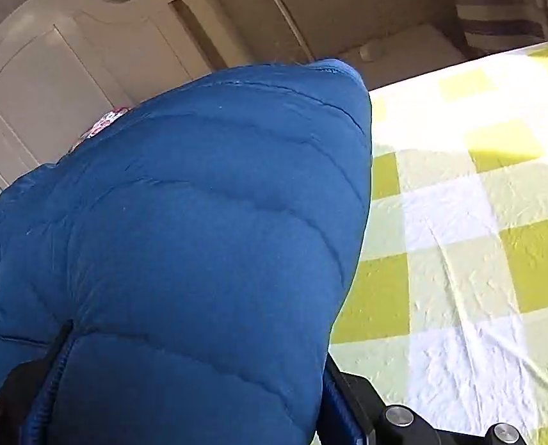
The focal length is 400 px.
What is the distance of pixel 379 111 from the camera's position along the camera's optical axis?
1.226 feet

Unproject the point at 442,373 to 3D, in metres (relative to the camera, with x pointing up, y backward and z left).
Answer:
(-0.065, -0.158, -0.079)

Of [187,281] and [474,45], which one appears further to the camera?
[474,45]

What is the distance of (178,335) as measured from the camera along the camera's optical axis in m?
0.086

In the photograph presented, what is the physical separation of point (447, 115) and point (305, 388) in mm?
295

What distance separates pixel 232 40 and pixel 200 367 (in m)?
1.117

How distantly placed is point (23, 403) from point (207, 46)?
1172 mm

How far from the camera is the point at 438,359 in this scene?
16.4 centimetres

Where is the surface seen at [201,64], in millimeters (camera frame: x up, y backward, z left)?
(481, -1123, 202)

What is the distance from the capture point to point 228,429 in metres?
0.073

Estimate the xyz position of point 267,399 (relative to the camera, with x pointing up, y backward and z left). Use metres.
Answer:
(-0.039, -0.082, 0.000)

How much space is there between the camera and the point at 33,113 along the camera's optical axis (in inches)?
52.46

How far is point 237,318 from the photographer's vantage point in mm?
90

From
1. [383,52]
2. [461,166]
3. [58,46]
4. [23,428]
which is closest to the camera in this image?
[23,428]

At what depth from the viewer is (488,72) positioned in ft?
1.092

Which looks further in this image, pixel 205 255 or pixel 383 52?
pixel 383 52

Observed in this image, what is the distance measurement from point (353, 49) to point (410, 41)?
183mm

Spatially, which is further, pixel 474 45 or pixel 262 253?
pixel 474 45

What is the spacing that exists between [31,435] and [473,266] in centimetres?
20.6

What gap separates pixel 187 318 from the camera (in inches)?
3.48

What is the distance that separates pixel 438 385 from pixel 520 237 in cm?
9.6

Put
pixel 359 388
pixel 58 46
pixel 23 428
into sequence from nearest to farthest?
1. pixel 23 428
2. pixel 359 388
3. pixel 58 46

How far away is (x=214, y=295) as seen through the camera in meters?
0.093
